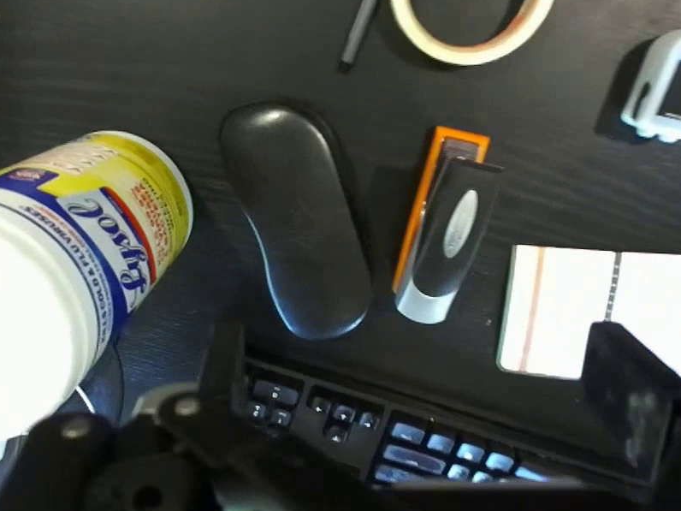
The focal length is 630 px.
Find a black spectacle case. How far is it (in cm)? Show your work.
Location: (297, 219)
Edge pixels: (269, 103), (327, 338)
Size in the image = sqrt((327 - 269)^2 + (338 - 103)^2) = 242 px
Real size: about 16.0 cm
Distance = focal length * real size / size in the image = 630 * 16.0 / 242 = 41.7 cm
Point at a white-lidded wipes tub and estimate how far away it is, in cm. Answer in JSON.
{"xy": [31, 258], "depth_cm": 25.1}
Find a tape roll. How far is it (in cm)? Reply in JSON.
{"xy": [471, 54], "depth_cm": 37.4}
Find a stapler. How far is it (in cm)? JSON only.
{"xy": [449, 223], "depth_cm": 35.7}
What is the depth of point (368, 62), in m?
0.402
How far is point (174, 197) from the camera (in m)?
0.406
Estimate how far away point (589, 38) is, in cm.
38.7
